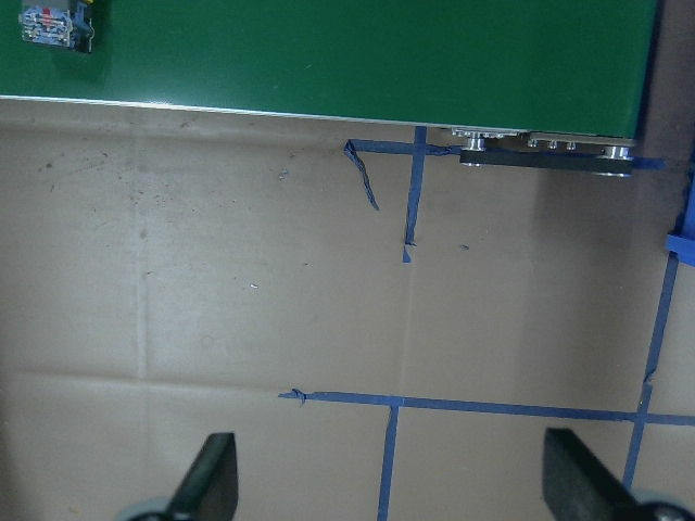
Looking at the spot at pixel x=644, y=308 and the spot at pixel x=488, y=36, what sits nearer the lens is the spot at pixel x=488, y=36.
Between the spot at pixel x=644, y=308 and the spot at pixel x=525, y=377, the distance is 125mm.
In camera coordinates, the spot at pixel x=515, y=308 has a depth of 469mm.
